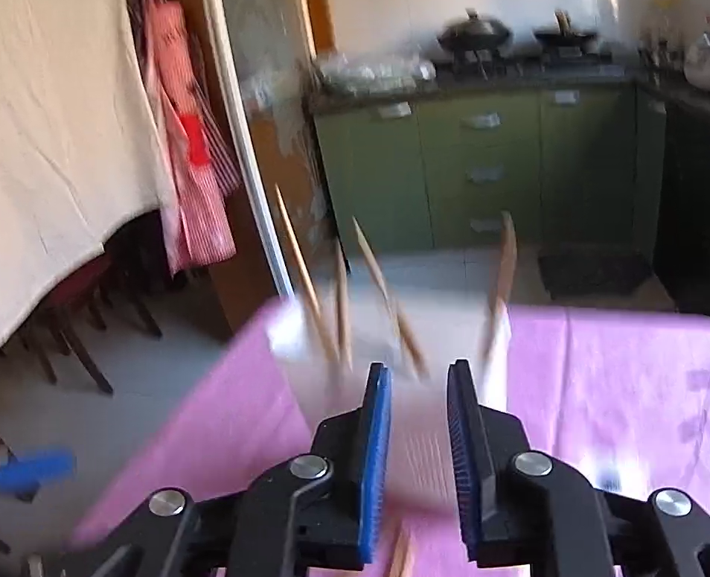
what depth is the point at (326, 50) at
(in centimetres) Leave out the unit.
195.3

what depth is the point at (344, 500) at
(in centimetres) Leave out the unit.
7.7

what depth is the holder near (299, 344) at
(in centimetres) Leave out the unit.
27.9

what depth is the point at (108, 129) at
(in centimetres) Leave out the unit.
110.4

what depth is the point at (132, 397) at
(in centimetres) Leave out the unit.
165.0

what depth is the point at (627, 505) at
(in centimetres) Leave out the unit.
6.6

